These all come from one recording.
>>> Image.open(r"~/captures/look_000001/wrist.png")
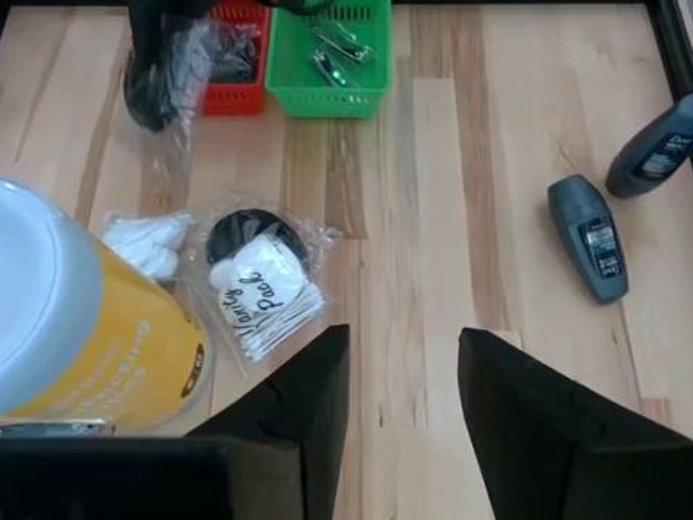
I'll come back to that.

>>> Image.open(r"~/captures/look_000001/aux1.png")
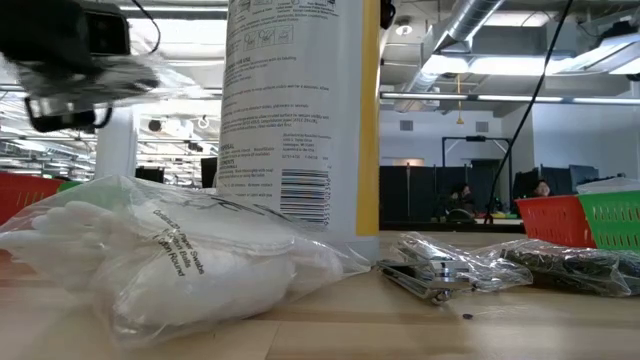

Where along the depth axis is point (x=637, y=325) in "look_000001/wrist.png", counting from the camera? 15.5 in
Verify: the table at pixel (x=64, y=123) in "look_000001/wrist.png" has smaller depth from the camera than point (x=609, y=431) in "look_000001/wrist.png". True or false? False
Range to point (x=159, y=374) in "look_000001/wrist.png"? 11.8 in
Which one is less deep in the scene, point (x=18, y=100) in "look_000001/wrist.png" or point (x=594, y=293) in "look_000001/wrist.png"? Point (x=594, y=293) in "look_000001/wrist.png"
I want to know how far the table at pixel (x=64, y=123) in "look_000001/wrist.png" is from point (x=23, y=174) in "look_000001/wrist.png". 2.6 in
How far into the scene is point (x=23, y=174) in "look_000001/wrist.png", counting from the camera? 18.3 in
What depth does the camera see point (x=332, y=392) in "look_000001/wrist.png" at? 3.0 in
